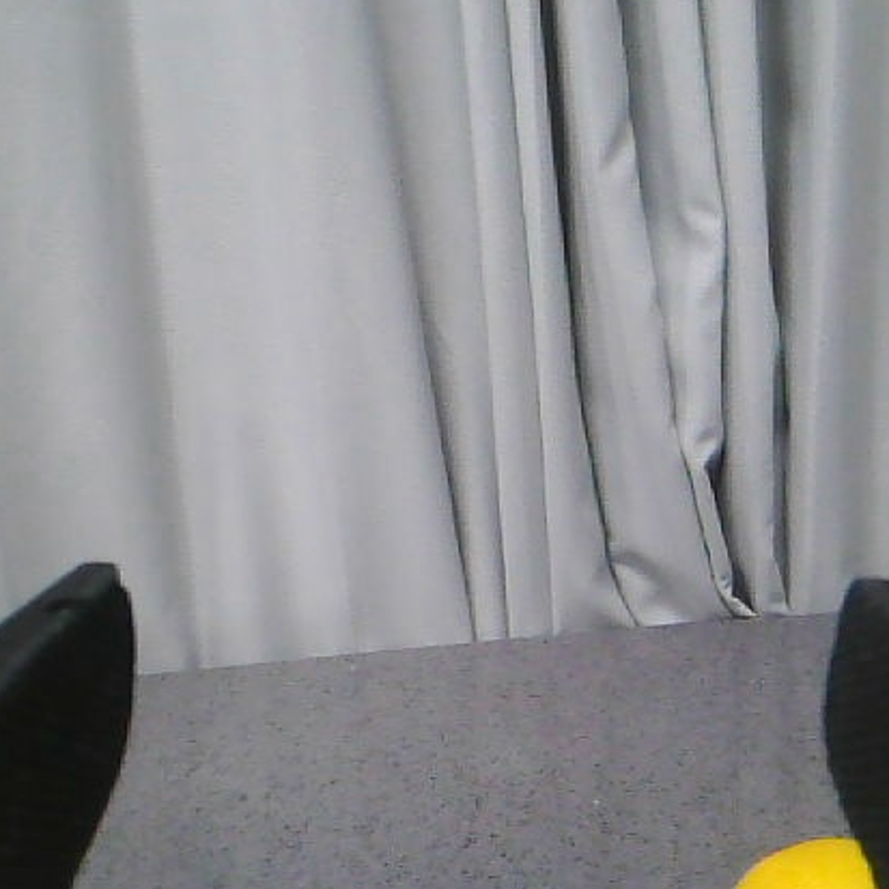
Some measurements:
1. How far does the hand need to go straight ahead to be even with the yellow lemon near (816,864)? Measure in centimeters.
21.3 centimeters.
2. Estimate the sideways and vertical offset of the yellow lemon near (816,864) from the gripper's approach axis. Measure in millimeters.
Right: 127 millimeters; down: 257 millimeters.
